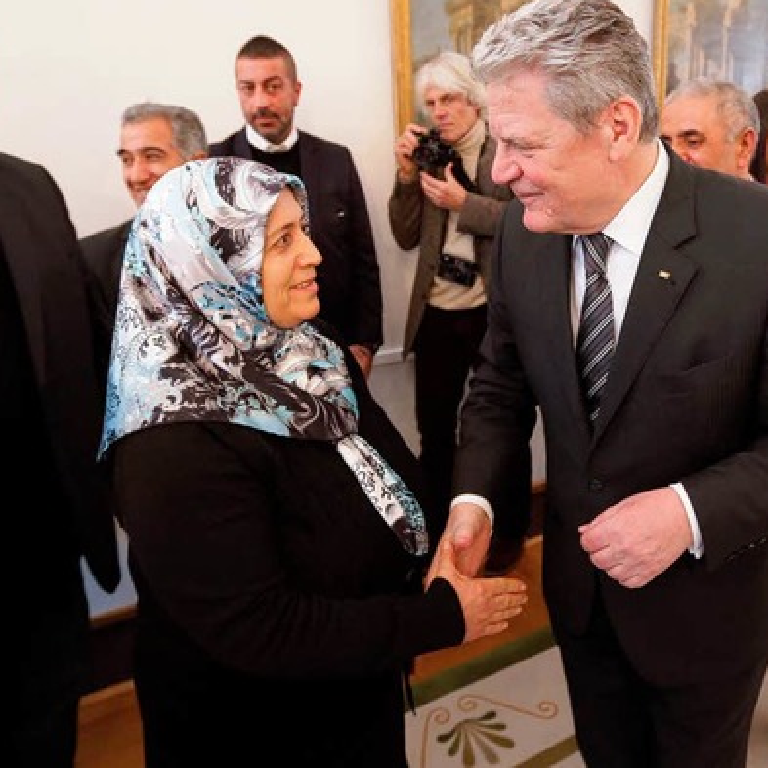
* **the photographer holding camera at 450,266 depth:** 282.1 centimeters.
* **the white shirt cuff at 690,518 depth:** 118.1 centimeters.
* **the blue patterned scarf at 229,331 depth:** 119.8 centimeters.
* **the black blazer at 684,413 depth:** 122.6 centimeters.
* **the dark trousers at 444,409 depth:** 291.3 centimeters.
* **the spot at pixel 26,419 depth:** 163.0 centimeters.
